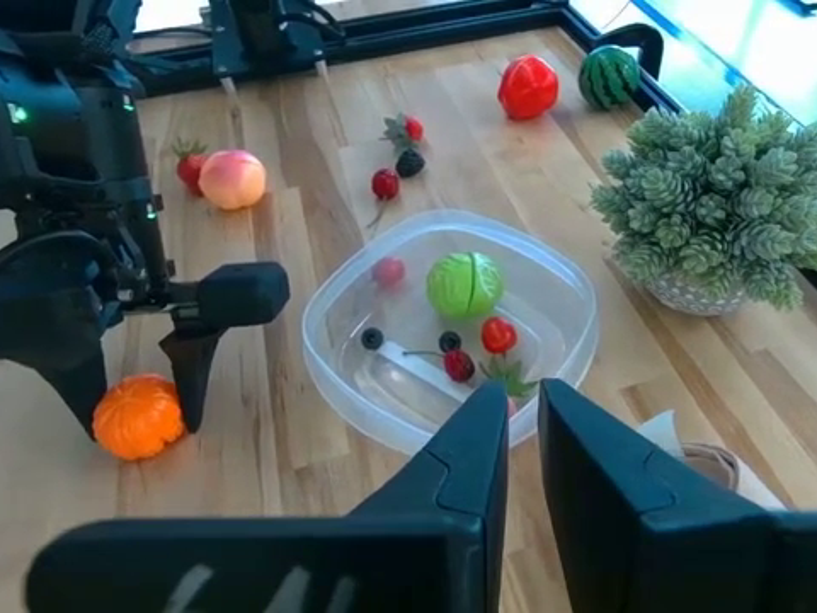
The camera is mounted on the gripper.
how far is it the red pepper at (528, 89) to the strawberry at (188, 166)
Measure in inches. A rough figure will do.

13 inches

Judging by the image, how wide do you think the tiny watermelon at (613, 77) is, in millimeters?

65 millimeters

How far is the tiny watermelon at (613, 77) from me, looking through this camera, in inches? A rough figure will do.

23 inches

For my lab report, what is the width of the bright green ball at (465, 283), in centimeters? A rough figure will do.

5 centimeters

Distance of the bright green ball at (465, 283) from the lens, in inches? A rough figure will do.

15 inches

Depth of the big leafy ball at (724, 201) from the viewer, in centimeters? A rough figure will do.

35 centimeters

